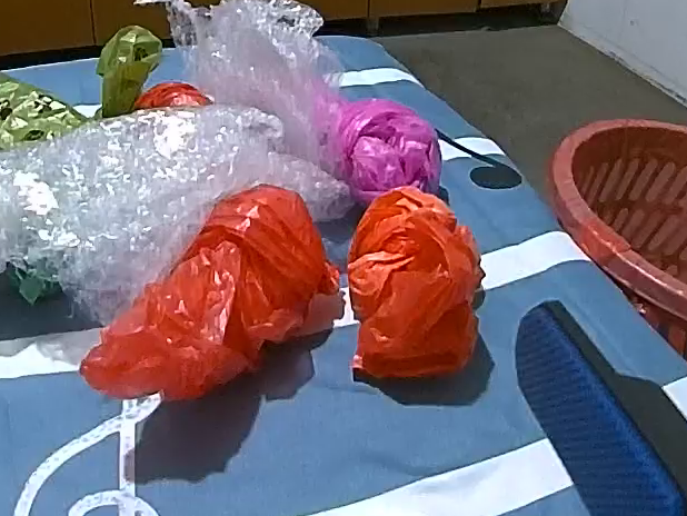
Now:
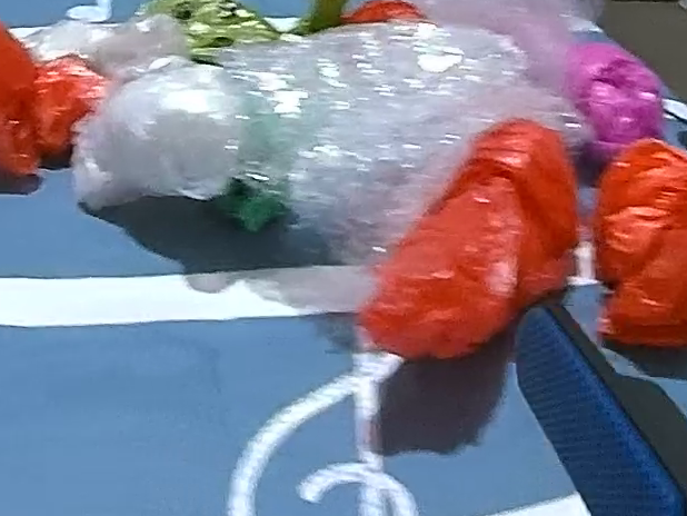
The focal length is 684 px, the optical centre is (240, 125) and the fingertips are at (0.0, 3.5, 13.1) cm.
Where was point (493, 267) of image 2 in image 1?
[210, 321]
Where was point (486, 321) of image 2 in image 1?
[200, 367]
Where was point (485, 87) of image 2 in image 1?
[212, 163]
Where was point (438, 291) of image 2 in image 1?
[136, 344]
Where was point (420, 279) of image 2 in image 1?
[122, 335]
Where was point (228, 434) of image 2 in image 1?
[13, 470]
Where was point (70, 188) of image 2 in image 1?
out of view
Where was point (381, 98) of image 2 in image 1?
[117, 184]
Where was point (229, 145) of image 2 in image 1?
out of view
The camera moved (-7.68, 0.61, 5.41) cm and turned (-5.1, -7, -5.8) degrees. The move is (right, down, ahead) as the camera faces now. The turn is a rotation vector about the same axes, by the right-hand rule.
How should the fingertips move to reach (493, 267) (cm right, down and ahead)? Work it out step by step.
Match in image 1: (210, 321)
Lens distortion: too large to triangulate
Estimated depth ≈ 23.0 cm
Right of the camera ≈ 9.1 cm
Down from the camera ≈ 5.1 cm
Offset = (right, down, depth) − fingertips = (9.1, 5.1, 23.0) − (0.0, 3.5, 13.1) = (9.1, 1.6, 9.9) cm
Is that point where the fingertips would close? no
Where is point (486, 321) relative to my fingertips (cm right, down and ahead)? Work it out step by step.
Match in image 1: (200, 367)
Lens distortion: too large to triangulate
Estimated depth ≈ 21.9 cm
Right of the camera ≈ 8.5 cm
Down from the camera ≈ 6.8 cm
Offset = (right, down, depth) − fingertips = (8.5, 6.8, 21.9) − (0.0, 3.5, 13.1) = (8.5, 3.3, 8.8) cm
Is that point where the fingertips would close? no
